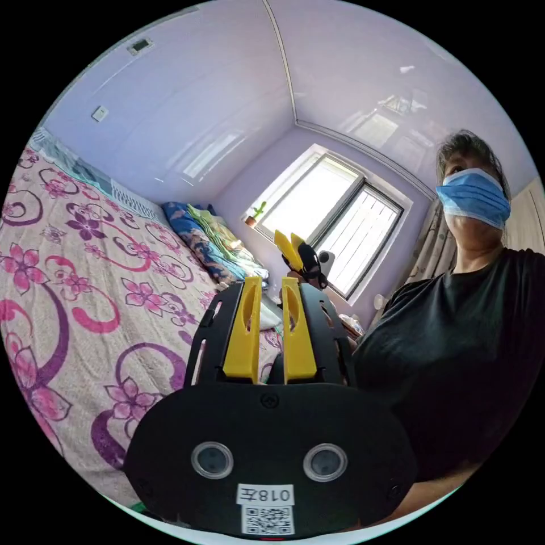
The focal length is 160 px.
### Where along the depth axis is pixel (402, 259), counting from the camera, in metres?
Pixel (402, 259) sits about 1.31m away.

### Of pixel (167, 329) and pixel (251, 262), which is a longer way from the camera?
pixel (251, 262)

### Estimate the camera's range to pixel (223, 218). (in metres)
1.71m, roughly.

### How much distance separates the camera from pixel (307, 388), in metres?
The camera is 0.05m from pixel (307, 388).

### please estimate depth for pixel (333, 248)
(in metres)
About 1.67m from the camera.

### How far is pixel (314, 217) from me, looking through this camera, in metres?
Roughly 1.62m.

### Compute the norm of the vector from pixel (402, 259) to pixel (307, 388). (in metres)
Roughly 1.81m.

